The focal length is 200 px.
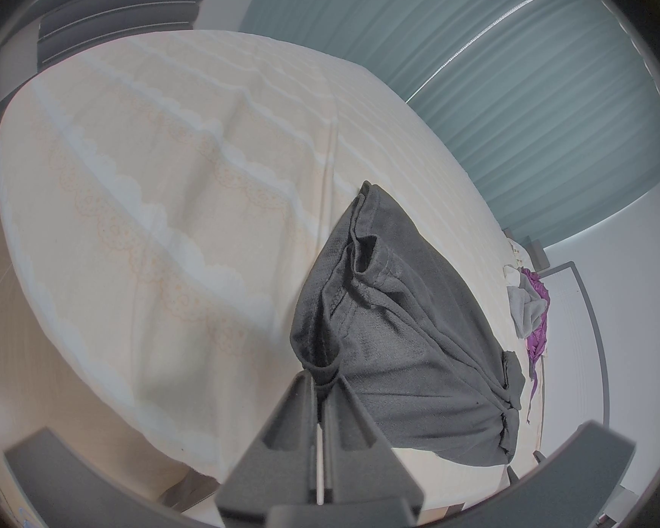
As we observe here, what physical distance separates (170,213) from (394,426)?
209 millimetres

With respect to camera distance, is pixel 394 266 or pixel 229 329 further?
pixel 394 266

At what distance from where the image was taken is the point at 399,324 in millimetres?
144

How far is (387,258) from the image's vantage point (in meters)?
0.147

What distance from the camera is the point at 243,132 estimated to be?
13.2 cm

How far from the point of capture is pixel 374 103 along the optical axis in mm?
434

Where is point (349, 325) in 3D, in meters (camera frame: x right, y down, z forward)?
(0.013, 0.040, 0.125)

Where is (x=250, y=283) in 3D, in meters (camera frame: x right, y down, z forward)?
(-0.042, 0.010, 0.099)

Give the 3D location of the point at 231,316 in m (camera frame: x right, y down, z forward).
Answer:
(-0.048, 0.025, 0.087)

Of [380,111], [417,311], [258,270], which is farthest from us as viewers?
[380,111]

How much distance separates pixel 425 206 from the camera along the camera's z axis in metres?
0.289

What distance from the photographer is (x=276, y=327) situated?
0.320ft

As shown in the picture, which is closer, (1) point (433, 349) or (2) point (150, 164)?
(2) point (150, 164)

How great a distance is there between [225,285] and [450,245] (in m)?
0.321

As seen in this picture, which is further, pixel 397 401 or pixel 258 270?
pixel 397 401

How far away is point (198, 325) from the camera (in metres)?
0.077

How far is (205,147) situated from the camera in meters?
0.108

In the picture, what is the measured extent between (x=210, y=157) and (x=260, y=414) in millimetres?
155

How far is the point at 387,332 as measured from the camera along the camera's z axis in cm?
13.6

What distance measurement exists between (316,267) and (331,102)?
11.20 inches

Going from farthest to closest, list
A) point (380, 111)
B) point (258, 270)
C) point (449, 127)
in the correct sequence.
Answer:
point (449, 127)
point (380, 111)
point (258, 270)

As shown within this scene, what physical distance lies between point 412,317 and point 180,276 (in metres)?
0.165

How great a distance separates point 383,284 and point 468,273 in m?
0.252
